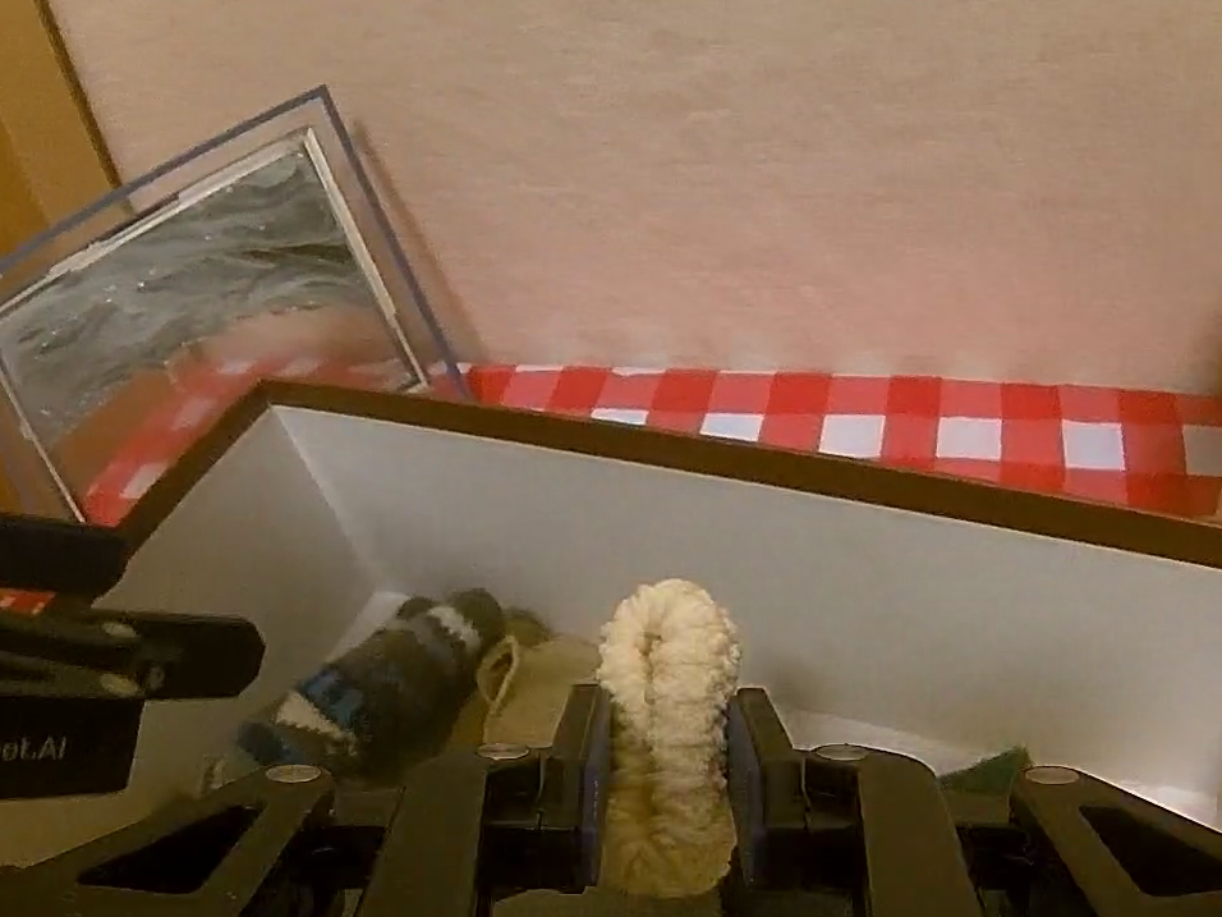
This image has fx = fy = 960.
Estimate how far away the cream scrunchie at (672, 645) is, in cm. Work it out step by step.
Real size: about 5.0 cm
Edges: (669, 581), (669, 897)
Size in the image = 897 - 581 = 316 px
Depth = focal length * real size / size in the image = 960 * 5.0 / 316 = 15.2 cm
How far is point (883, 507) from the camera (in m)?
0.23
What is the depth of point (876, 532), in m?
0.24
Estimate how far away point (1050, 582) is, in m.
0.22
